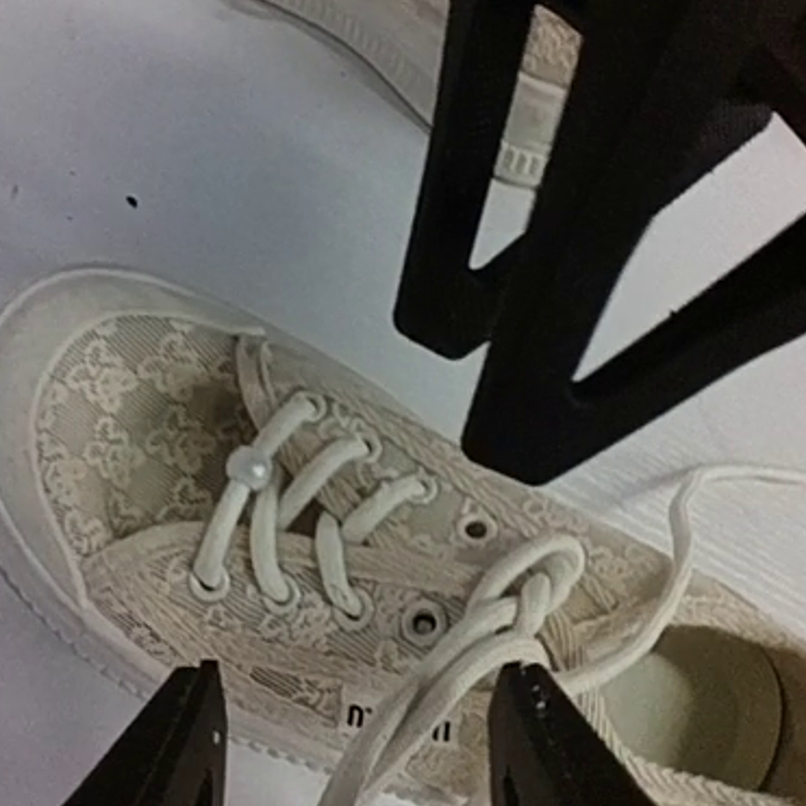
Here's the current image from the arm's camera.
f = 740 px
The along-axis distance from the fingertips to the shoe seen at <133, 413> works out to 3in.
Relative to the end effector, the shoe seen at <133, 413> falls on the left.
